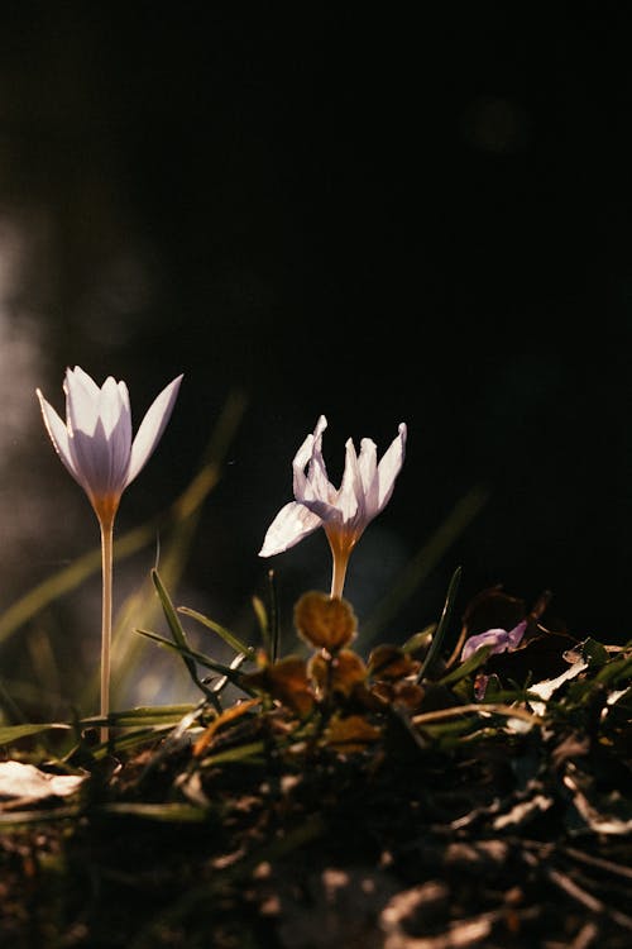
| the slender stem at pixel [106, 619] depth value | 47.6 cm |
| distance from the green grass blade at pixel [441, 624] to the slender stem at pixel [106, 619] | 10.1 cm |
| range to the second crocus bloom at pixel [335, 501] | 50.4 cm |
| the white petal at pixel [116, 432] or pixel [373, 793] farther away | the white petal at pixel [116, 432] |
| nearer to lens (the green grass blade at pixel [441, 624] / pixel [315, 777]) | pixel [315, 777] |
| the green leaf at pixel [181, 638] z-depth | 47.2 cm |
